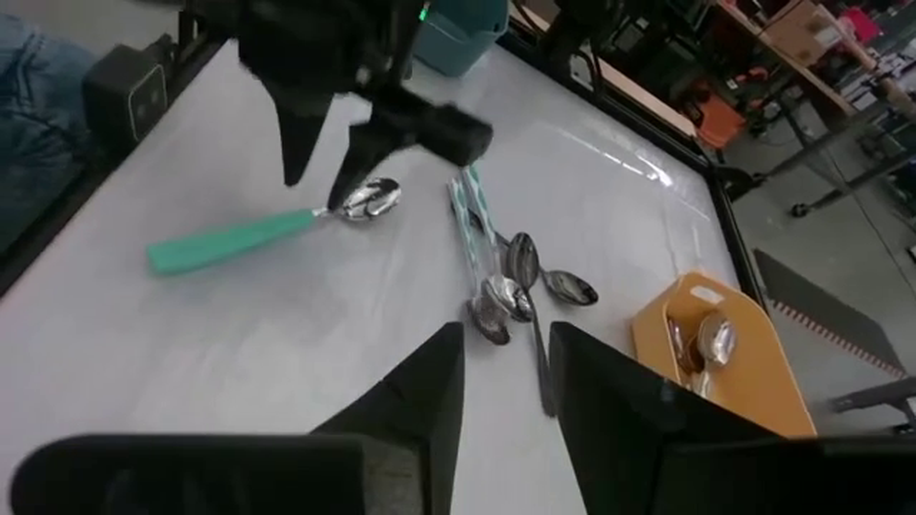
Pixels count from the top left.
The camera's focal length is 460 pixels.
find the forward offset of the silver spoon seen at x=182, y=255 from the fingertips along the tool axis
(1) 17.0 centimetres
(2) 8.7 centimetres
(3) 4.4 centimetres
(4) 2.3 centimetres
1
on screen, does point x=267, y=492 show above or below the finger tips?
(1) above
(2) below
2
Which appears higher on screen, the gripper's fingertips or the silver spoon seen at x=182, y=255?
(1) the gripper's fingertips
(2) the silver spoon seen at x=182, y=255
2
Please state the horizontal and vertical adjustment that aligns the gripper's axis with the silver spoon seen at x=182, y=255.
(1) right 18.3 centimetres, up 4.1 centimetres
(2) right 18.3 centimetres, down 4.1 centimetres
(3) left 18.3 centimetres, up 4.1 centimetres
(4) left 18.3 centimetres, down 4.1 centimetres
4
